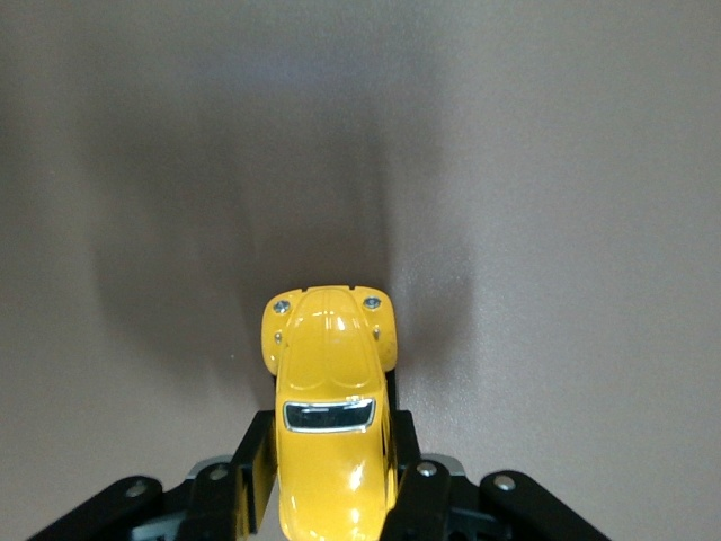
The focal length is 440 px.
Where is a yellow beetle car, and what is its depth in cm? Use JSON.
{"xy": [329, 337], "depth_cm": 13.7}
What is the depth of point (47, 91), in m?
0.146
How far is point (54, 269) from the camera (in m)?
0.157
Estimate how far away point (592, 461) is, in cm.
16.7
